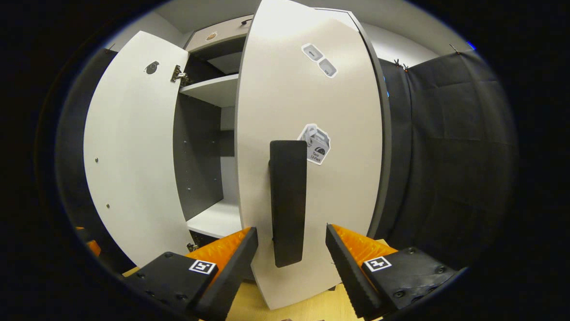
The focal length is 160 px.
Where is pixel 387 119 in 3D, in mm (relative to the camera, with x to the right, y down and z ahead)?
(186, -84, 230)

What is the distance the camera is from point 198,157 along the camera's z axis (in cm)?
46.3

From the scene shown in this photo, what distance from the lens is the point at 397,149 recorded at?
2.770 ft

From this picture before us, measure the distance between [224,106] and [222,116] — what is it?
0.05 metres

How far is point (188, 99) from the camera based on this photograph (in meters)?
0.38

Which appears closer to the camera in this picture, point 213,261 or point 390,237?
point 213,261

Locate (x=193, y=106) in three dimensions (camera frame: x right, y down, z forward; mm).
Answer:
(-295, -194, 411)

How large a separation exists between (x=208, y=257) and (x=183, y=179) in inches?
15.14

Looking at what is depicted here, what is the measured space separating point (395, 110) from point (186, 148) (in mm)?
1180

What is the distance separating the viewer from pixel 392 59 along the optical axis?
0.81m

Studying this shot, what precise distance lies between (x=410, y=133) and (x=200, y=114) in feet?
4.02

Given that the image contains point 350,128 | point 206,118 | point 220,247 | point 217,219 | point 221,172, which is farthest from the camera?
point 221,172

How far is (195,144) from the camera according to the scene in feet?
1.45

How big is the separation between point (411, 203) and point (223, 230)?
44.73 inches

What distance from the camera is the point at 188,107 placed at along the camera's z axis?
385 millimetres

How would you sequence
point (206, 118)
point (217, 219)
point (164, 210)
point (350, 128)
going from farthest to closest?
point (206, 118)
point (217, 219)
point (164, 210)
point (350, 128)

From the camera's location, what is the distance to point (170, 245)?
0.27 meters

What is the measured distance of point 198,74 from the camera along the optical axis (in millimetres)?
392

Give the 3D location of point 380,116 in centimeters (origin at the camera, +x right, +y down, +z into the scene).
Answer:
(17.4, -9.1, 23.5)

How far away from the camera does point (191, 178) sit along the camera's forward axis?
1.394 feet

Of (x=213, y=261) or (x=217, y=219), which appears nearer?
(x=213, y=261)

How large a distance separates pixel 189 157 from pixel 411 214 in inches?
51.31

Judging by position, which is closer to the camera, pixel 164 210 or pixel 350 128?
pixel 350 128
